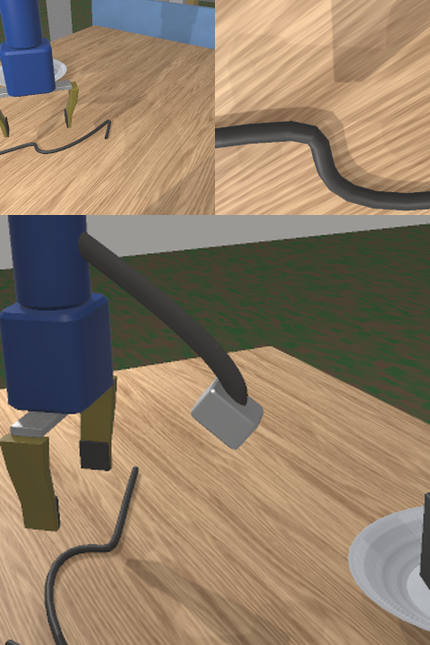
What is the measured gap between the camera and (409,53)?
12.1 cm

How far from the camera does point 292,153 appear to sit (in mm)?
147

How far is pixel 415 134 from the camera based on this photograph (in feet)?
0.448

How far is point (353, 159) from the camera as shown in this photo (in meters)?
0.146

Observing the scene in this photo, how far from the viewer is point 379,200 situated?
148 mm

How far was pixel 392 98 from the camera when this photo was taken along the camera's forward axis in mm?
130
